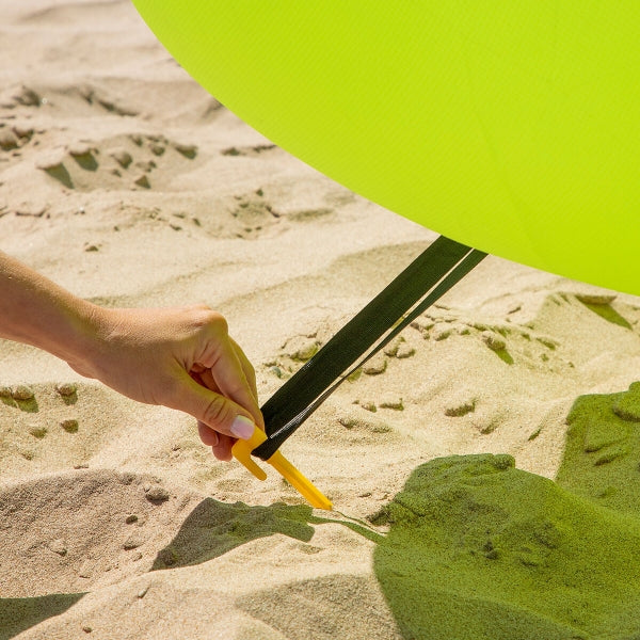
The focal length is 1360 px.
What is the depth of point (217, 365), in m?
1.119
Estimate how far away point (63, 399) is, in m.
1.304
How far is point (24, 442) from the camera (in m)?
1.242
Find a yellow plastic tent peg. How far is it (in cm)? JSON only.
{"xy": [280, 467], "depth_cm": 113.4}
